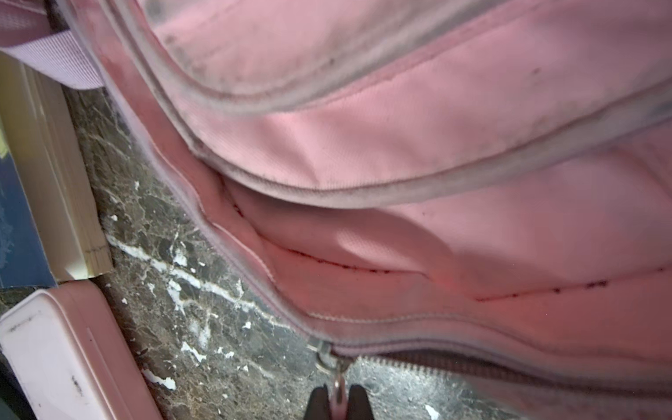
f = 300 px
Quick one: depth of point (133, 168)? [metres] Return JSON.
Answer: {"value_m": 0.177}
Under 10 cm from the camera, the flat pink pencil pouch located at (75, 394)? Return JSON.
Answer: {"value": false}
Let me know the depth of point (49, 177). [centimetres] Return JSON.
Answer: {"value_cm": 17.7}
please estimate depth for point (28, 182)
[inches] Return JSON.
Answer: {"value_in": 7.0}
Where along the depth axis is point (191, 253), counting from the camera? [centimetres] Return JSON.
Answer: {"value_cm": 17.0}
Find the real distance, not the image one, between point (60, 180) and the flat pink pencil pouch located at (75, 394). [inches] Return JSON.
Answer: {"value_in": 5.0}
